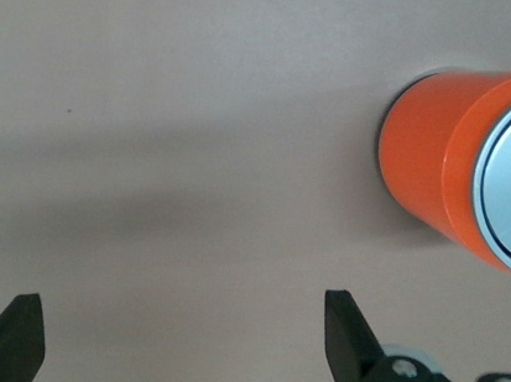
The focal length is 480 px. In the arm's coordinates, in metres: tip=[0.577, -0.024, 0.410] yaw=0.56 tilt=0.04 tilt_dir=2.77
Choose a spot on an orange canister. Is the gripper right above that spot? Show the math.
Orange canister: pixel (494, 158)
Where the gripper would land: (212, 148)
Offset right in the image ≈ 0.224 m
Offset up in the image ≈ 0.015 m, after correcting for the viewing angle (in raw pixels, the point is below the landing spot)
Image right, in the arm's axes = (cos(yaw), sin(yaw)) = (cos(0.56), sin(0.56)) = (0.847, 0.531)
Image up, in the arm's axes = (-sin(yaw), cos(yaw)) = (-0.531, 0.847)
Move = offset right * image right + offset up * image up = 0.224 * (0.847, 0.531) + 0.015 * (-0.531, 0.847) = (0.182, 0.132) m
New position = tip + move = (0.577, -0.024) + (0.182, 0.132) = (0.759, 0.108) m
Distance to move = sqrt(0.182^2 + 0.132^2) = 0.225 m
Lined up (within 0.02 m)? 0.225 >= 0.02, so no
